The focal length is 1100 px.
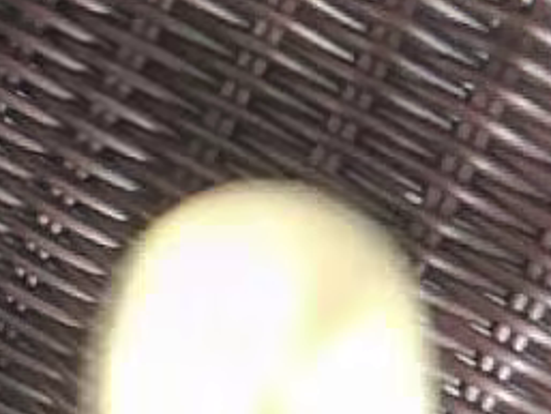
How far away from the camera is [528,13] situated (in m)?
0.209

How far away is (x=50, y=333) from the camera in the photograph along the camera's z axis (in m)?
0.218

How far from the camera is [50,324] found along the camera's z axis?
0.218m

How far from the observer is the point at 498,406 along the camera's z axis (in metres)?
0.211

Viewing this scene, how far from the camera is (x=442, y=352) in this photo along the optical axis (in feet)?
0.695

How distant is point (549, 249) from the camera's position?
8.25 inches
